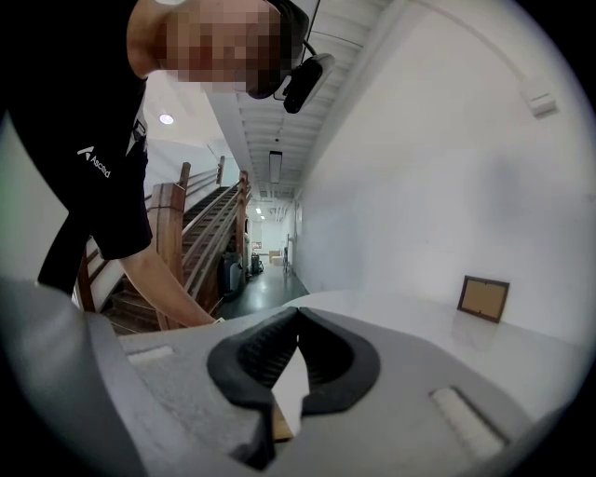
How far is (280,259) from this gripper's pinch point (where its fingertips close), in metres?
4.211

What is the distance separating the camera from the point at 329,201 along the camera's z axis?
1584 mm

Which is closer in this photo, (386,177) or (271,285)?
(386,177)

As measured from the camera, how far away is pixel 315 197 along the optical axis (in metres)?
2.161

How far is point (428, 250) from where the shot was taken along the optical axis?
444 mm

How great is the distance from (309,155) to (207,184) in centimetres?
332.9

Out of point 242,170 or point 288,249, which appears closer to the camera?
point 242,170

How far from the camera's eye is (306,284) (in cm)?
253.5

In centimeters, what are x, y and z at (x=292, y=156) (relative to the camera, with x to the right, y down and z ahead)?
(-13.1, -170.1, 263.7)

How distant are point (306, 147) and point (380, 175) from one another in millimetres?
2096

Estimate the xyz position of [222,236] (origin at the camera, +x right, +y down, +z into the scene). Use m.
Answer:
(-1.255, -0.043, 2.116)

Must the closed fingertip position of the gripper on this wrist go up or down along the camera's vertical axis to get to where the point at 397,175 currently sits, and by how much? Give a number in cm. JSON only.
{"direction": "up", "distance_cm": 38.1}

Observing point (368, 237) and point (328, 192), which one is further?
point (328, 192)

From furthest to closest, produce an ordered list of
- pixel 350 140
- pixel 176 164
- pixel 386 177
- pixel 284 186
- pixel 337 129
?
pixel 284 186 → pixel 176 164 → pixel 337 129 → pixel 350 140 → pixel 386 177

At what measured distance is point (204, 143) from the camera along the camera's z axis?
2.971 meters

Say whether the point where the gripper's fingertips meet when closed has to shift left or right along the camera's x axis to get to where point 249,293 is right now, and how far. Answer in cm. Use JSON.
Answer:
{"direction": "left", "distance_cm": 89.0}

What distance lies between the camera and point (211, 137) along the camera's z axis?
2.817 meters

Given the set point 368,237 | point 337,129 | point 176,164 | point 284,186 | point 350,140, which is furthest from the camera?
point 284,186

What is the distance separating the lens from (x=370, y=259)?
33.06 inches

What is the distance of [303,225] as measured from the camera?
302.5cm

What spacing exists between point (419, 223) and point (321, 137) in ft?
6.385

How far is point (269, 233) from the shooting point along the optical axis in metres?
4.428

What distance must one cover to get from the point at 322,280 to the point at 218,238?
1.639 metres

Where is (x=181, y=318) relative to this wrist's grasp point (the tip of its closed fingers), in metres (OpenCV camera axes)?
(-0.260, 0.127, 0.130)

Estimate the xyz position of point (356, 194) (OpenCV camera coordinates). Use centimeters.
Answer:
(44.1, -34.6, 101.6)

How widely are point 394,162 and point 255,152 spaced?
269.2 cm

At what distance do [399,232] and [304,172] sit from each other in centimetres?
271.6
